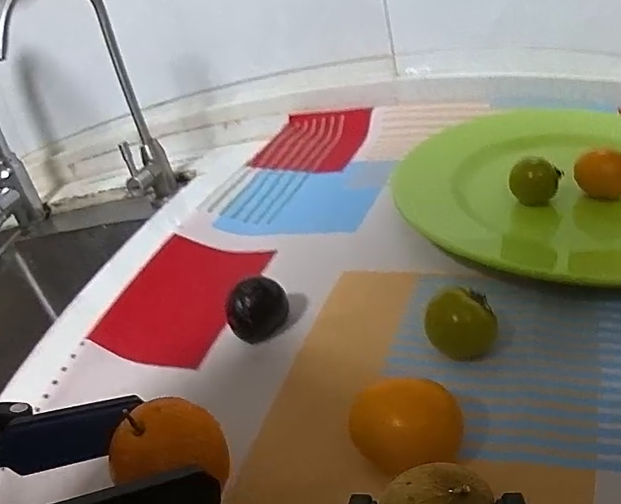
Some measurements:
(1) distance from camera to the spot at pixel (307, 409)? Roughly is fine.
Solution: 19 cm
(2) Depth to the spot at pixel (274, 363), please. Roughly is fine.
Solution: 22 cm
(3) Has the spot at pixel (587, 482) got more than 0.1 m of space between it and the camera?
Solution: Yep
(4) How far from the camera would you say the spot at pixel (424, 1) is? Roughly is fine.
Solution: 38 cm
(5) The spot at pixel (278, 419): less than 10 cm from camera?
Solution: Nope
